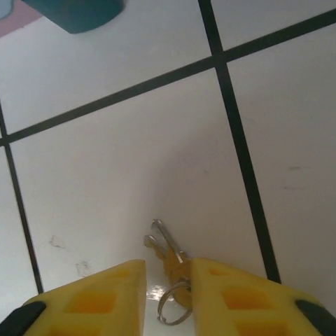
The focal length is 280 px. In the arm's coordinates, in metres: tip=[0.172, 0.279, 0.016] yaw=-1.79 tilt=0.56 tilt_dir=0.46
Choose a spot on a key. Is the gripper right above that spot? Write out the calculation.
Key: pixel (164, 245)
Going straight down, the gripper lands at: (176, 264)
Offset right in the image ≈ -0.005 m
Offset up in the image ≈ 0.007 m
Image right, in the arm's axes = (cos(yaw), sin(yaw)) = (cos(-1.79), sin(-1.79)) = (-0.217, -0.976)
Image up, in the arm's axes = (-sin(yaw), cos(yaw)) = (0.976, -0.217)
Move = offset right × image right + offset up × image up = -0.005 × (-0.217, -0.976) + 0.007 × (0.976, -0.217) = (0.008, 0.003) m
Goal = tip + move = (0.172, 0.279) + (0.008, 0.003) = (0.180, 0.282) m
Length of the move = √(0.008² + 0.003²) = 0.009 m
Lined up (within 0.02 m)? 0.009 < 0.02, so yes
